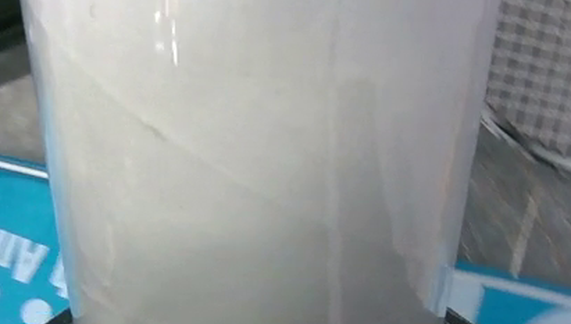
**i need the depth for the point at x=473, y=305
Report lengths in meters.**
around 0.272 m

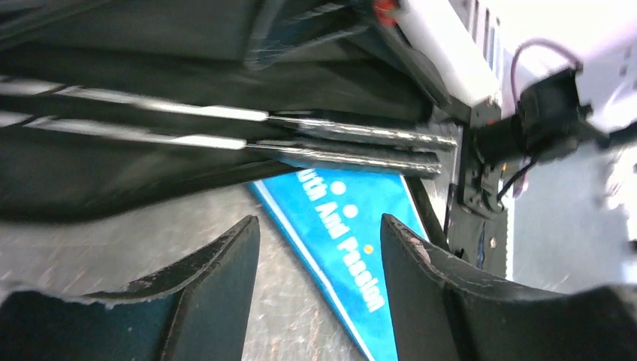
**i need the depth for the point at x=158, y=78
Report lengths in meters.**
around 0.258 m

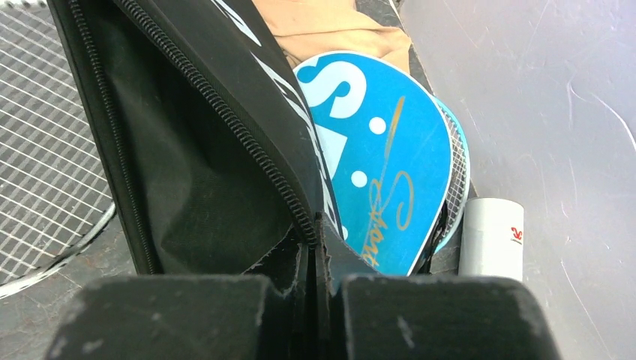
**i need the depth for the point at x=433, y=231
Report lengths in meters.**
around 0.371 m

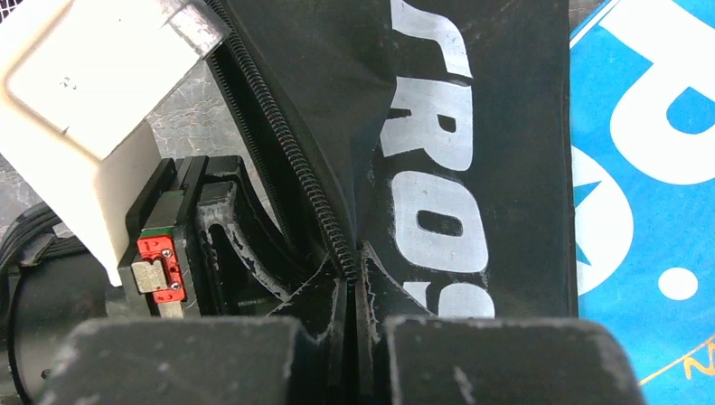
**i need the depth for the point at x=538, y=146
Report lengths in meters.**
around 0.228 m

